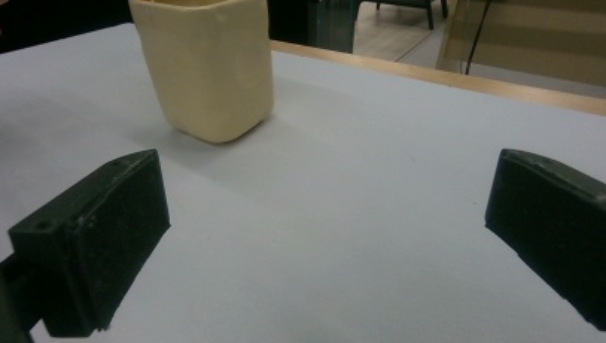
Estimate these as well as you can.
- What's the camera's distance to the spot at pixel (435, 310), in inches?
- Somewhere near 6.3 inches.
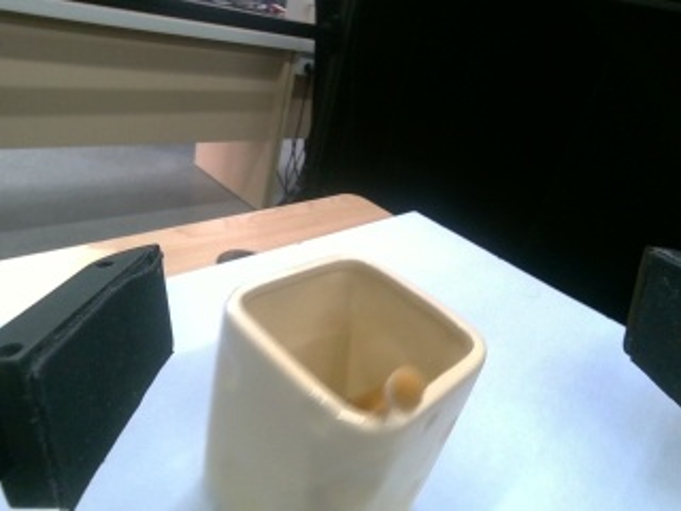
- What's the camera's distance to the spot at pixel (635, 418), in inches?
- Somewhere near 13.2 inches.
